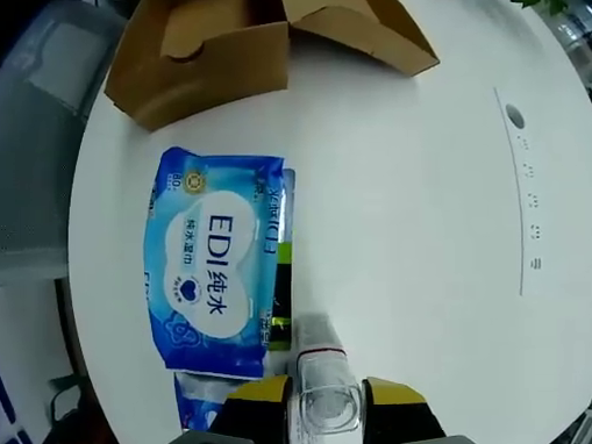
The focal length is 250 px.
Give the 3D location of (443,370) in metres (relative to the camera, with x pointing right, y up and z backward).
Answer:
(0.155, -0.153, -0.191)

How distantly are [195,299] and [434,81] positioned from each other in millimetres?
338

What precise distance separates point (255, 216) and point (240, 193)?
0.069ft

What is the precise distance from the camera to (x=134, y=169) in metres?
0.219

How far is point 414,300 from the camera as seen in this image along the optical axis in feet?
0.660

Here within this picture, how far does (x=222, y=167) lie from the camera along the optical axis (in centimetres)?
17.7

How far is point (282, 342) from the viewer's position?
0.196m

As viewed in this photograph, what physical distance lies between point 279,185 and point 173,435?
302 millimetres

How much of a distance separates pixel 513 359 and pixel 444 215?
22.9 centimetres

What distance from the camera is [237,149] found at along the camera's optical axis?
0.219 m

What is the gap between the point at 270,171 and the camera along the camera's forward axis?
6.95 inches

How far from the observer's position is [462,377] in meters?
0.189

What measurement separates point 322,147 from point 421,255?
135mm

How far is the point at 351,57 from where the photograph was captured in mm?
233

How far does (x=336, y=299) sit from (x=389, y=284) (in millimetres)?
50

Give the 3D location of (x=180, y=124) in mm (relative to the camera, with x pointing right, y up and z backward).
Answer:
(-120, 105, -224)

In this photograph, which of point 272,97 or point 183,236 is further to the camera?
point 272,97

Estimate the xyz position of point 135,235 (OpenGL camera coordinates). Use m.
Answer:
(-0.162, -0.006, -0.210)

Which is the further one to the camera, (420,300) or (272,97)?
(272,97)

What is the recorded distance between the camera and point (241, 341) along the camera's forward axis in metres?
0.170

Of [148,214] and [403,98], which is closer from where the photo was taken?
[148,214]
